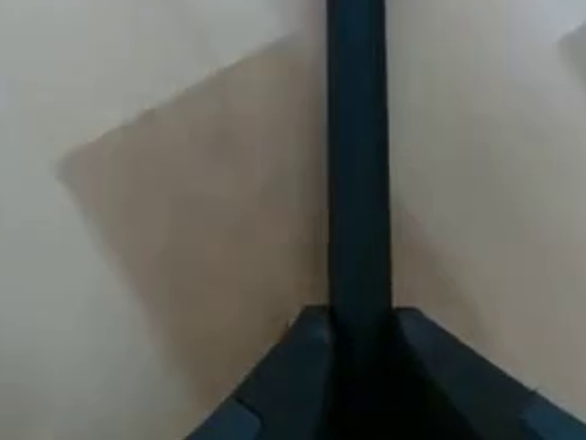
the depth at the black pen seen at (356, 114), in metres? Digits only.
0.100
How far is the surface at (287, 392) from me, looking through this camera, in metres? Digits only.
0.076
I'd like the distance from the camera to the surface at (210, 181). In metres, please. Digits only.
0.101
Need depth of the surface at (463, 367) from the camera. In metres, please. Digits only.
0.082
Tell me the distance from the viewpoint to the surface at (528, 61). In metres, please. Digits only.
0.111
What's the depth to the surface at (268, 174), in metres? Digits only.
0.102
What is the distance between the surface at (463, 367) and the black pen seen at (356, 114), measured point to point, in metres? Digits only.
0.040
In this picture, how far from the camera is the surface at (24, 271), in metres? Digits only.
0.095
